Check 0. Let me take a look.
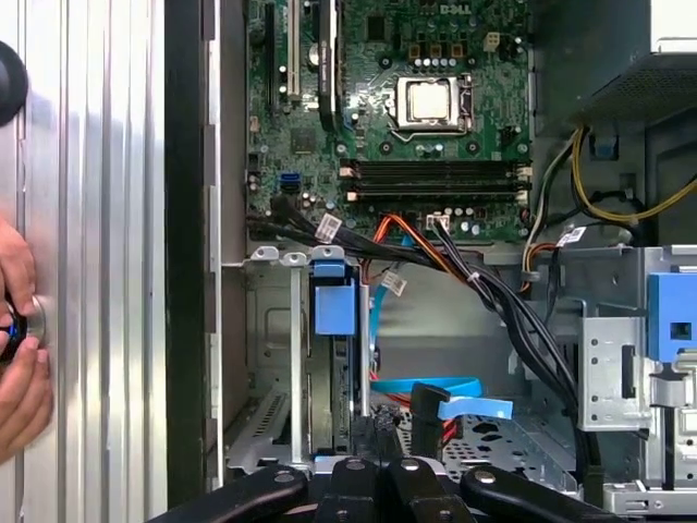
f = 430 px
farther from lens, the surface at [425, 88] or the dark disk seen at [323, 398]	surface at [425, 88]
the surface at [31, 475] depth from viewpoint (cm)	39
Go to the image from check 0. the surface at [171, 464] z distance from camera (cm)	22
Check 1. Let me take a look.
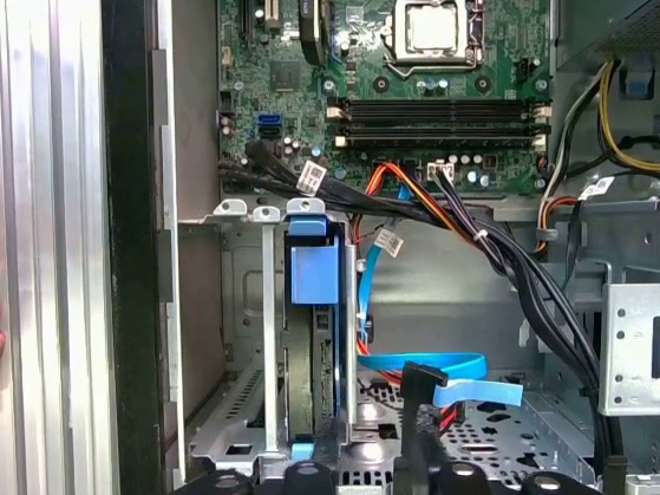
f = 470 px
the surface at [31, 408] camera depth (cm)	39
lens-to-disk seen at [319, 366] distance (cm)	22
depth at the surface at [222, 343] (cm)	36
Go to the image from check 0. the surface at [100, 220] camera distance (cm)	39
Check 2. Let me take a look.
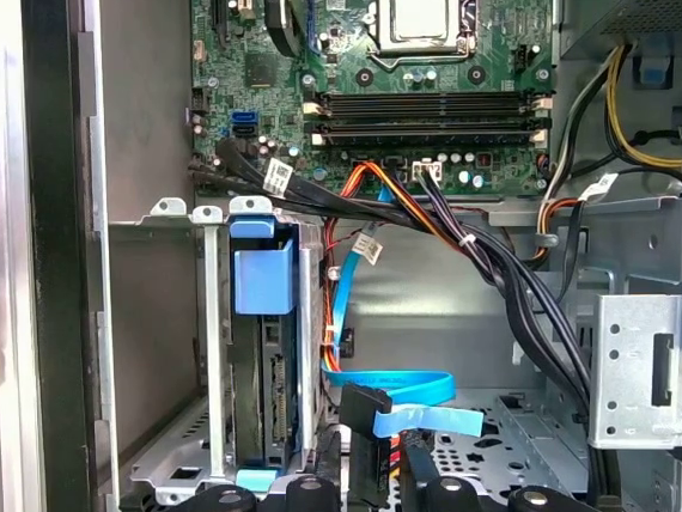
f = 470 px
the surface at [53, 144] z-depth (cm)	18
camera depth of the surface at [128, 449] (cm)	22
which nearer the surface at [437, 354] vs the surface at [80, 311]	surface at [80, 311]
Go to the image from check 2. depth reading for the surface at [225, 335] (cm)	20
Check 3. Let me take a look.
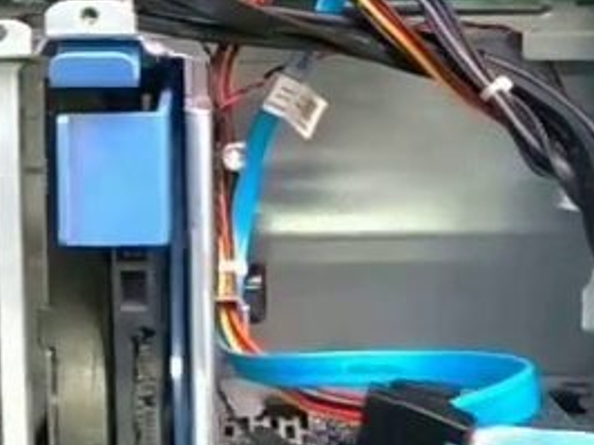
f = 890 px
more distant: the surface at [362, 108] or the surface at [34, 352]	surface at [362, 108]
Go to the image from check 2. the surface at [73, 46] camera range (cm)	18
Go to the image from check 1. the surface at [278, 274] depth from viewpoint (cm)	22
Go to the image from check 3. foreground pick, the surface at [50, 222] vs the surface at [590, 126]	surface at [50, 222]
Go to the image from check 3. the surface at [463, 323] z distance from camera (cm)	35
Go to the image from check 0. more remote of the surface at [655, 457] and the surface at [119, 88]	surface at [119, 88]
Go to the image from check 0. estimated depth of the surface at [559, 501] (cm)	10
